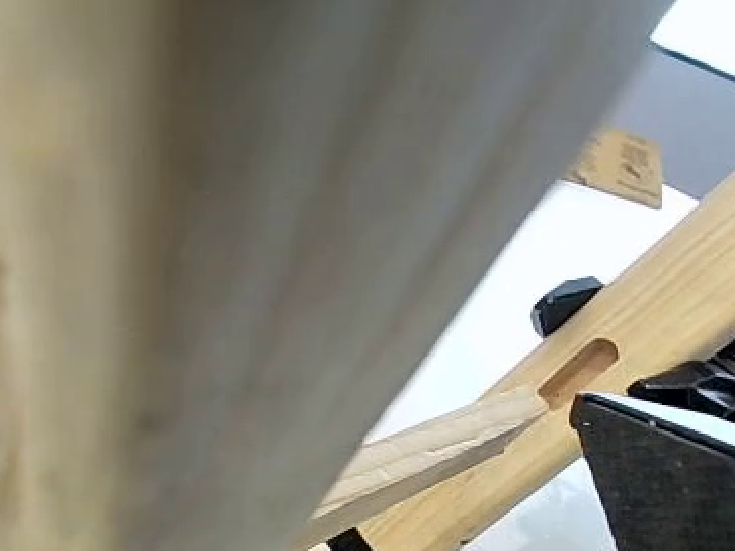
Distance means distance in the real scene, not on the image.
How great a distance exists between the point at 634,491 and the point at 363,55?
0.066 metres

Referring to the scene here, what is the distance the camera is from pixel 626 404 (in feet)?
0.295

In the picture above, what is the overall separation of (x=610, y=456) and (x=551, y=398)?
0.154m

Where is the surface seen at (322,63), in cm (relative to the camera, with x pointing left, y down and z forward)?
(0.6, -2.5, 7.9)

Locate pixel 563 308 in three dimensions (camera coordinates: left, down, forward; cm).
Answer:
(-7.5, 1.4, 25.0)

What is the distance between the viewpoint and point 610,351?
9.03 inches

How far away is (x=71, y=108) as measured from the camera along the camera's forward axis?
7.4 cm

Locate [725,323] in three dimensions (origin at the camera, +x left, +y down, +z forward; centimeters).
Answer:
(-11.1, 1.6, 20.9)

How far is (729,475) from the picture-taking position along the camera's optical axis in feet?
0.228

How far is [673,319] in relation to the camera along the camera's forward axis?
0.711 feet

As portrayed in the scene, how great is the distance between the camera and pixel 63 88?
0.074 meters

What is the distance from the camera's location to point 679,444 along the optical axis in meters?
0.077

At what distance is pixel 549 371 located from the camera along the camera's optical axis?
23.5 centimetres

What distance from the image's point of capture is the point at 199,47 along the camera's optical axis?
74 millimetres
